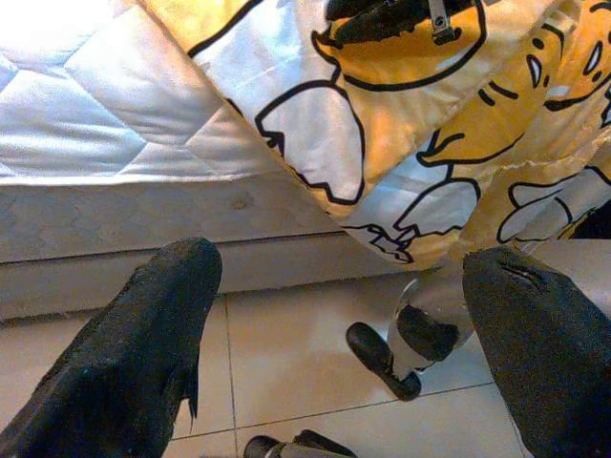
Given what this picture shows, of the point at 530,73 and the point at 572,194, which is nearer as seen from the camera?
the point at 530,73

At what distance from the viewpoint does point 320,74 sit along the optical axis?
33.0cm

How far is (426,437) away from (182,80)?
0.785 m

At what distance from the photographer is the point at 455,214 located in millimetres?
475

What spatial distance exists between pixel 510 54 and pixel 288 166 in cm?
22.8

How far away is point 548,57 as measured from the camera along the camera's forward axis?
0.378 metres

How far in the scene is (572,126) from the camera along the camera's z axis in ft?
1.512

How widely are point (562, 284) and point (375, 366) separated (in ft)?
2.523

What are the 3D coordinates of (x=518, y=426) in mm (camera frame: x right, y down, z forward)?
(41, 39, 77)

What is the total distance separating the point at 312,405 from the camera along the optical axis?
0.755 m

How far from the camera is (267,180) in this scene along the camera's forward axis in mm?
464

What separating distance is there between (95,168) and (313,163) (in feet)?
0.731

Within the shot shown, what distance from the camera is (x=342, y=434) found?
761 mm

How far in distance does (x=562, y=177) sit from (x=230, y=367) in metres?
0.652

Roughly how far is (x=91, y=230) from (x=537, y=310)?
20.89 inches

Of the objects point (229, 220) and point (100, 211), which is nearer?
point (100, 211)

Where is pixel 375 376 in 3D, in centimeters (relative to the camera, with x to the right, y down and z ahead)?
(13.2, 30.4, 80.7)

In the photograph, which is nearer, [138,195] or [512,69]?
[512,69]

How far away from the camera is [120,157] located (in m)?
0.387

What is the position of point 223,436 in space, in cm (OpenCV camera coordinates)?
(-16.4, 38.1, 71.2)

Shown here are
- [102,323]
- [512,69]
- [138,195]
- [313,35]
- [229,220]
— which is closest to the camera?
[102,323]

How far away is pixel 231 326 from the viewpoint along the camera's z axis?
0.795 metres

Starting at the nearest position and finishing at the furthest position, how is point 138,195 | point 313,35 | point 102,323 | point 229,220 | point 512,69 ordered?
point 102,323 < point 313,35 < point 512,69 < point 138,195 < point 229,220
